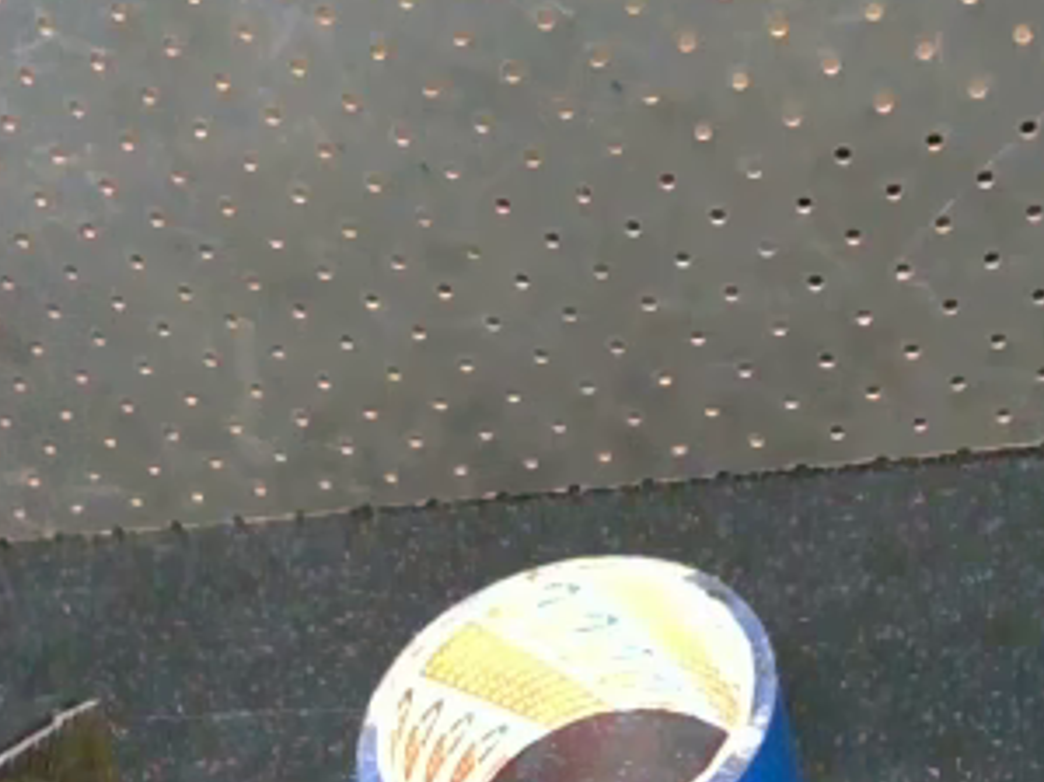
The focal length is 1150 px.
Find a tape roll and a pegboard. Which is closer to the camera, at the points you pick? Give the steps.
Tape roll: pixel (574, 759), depth: about 28.8 cm
Pegboard: pixel (871, 92), depth: about 31.8 cm
Comparison: 28.8 < 31.8
Closer to the camera: tape roll
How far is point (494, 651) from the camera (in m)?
0.28
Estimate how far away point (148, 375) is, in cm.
40.1
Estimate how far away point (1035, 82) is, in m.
0.31
